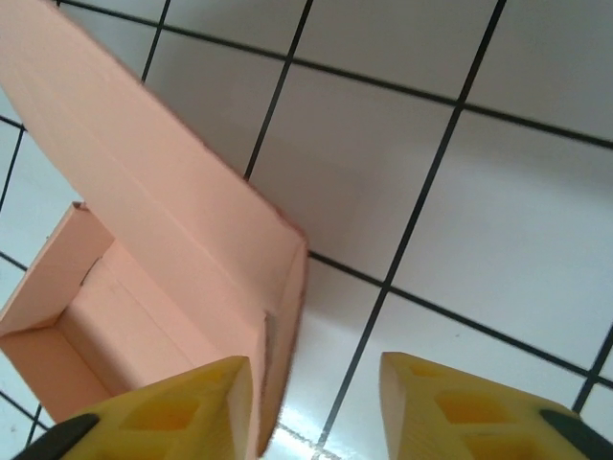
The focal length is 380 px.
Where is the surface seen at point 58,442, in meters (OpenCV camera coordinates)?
(-0.038, 0.032, 0.057)

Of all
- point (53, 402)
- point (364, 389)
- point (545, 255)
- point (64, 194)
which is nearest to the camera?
point (545, 255)

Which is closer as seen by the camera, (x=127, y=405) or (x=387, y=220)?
(x=127, y=405)

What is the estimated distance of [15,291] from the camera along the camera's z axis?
0.23 metres

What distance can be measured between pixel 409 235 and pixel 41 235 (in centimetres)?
26.9

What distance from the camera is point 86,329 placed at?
0.27 m

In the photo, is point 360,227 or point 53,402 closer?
point 360,227

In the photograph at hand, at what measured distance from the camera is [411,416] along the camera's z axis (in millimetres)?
67

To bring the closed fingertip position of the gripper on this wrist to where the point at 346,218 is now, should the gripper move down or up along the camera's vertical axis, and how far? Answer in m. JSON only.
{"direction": "up", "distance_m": 0.043}

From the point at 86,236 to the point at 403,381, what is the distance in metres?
0.23

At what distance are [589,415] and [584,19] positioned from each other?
181 mm

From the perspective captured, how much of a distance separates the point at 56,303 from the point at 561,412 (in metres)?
0.30

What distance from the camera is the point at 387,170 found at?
0.20 metres

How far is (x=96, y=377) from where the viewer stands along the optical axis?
0.865ft

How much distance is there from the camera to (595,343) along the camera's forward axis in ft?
0.56

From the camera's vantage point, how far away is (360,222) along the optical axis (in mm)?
206

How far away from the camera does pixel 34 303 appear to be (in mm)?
248

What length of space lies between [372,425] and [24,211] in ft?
0.97

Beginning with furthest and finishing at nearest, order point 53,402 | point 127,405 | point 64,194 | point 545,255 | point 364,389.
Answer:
1. point 64,194
2. point 53,402
3. point 364,389
4. point 545,255
5. point 127,405

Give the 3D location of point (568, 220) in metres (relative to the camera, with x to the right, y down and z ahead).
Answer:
(0.122, -0.006, 0.174)

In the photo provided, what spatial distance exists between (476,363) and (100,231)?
0.773ft

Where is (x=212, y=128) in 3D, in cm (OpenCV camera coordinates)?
(-5.9, -6.6, 23.7)

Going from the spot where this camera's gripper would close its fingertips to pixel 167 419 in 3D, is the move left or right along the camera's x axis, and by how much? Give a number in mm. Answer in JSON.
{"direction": "left", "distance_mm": 29}

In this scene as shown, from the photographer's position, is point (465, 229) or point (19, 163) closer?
point (465, 229)

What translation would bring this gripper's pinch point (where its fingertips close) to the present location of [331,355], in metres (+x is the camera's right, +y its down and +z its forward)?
(0.012, 0.033, 0.117)

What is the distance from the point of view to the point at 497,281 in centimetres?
18.4

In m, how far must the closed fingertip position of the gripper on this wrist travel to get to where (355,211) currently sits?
0.13
